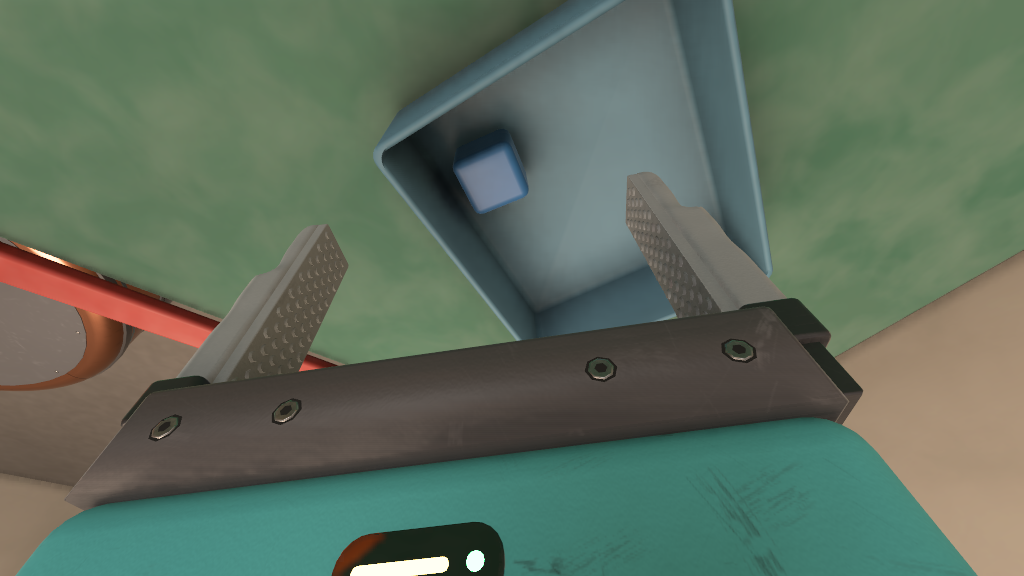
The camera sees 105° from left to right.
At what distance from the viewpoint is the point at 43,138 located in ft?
0.739

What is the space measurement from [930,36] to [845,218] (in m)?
0.112

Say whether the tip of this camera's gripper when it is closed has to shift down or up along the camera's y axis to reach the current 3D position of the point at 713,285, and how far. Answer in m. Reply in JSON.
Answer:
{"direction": "down", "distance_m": 0.024}

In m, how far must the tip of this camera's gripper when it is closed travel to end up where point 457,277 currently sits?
0.155

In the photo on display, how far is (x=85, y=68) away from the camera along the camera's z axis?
205mm

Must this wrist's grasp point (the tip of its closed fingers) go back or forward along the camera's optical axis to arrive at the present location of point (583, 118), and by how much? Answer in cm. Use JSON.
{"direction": "forward", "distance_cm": 7.9}

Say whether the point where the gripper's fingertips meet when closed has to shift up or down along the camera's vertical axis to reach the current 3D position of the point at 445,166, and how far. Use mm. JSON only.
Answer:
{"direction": "up", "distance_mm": 50}

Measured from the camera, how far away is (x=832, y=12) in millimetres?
205

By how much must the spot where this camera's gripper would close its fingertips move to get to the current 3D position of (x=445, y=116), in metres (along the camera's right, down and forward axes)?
(-0.026, -0.073, 0.074)

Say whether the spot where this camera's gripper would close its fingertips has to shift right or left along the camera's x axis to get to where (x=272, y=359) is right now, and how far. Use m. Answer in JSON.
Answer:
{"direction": "left", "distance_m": 0.052}

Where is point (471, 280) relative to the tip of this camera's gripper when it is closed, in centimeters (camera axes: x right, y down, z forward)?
(-1.1, 2.0, 7.8)

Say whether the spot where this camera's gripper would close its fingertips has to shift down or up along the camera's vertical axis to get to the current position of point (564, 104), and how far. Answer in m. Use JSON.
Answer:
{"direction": "up", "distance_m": 0.079}

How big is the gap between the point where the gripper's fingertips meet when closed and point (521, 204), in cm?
11.7

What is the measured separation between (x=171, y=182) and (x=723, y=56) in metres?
0.313

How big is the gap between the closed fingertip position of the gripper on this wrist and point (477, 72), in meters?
0.079

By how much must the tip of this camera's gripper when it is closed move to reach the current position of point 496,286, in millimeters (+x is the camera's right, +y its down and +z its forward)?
(2, 24, 109)

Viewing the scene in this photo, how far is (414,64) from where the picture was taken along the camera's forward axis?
21.1 cm

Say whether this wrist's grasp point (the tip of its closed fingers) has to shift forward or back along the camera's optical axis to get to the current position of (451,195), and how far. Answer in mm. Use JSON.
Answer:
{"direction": "forward", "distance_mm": 102}

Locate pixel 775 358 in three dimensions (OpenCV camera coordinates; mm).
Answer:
(38, 10, 57)

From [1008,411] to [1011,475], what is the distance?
7.13 inches
